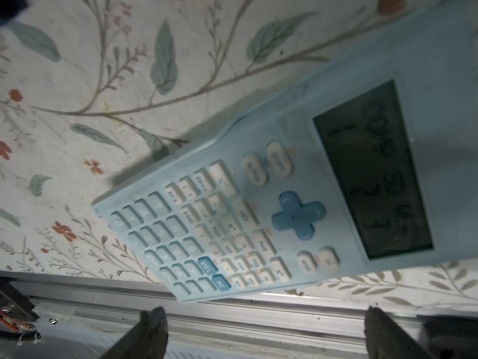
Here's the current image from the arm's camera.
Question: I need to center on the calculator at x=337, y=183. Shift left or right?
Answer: Right

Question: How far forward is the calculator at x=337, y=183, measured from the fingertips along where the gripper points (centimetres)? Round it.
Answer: 1 cm

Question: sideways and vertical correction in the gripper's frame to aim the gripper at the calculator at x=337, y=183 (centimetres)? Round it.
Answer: Right: 3 cm, up: 6 cm

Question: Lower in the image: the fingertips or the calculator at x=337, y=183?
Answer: The fingertips

